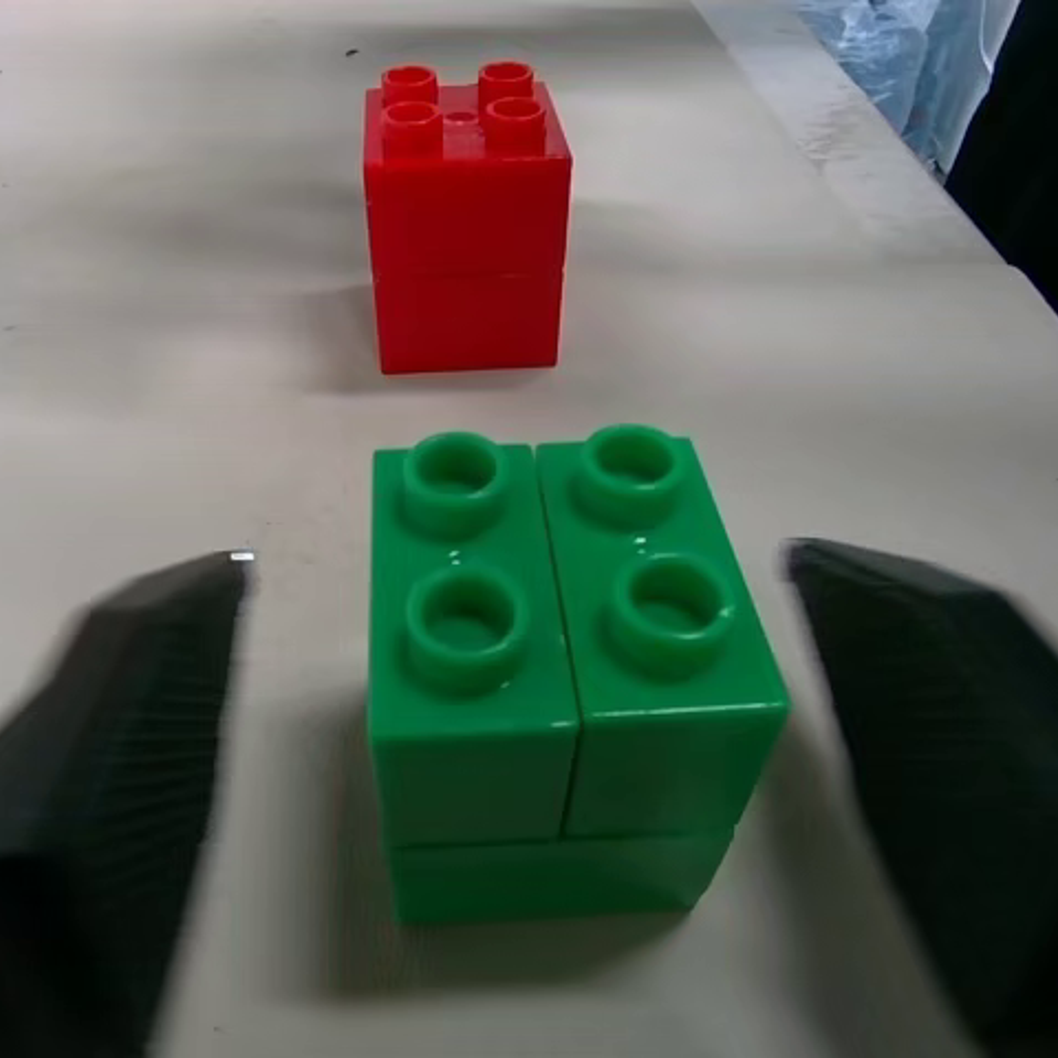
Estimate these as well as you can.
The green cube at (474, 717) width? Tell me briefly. Close to 1.6 centimetres.
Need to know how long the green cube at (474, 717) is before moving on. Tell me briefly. around 3.9 centimetres
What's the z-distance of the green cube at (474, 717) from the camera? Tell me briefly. Estimated at 6.9 centimetres.
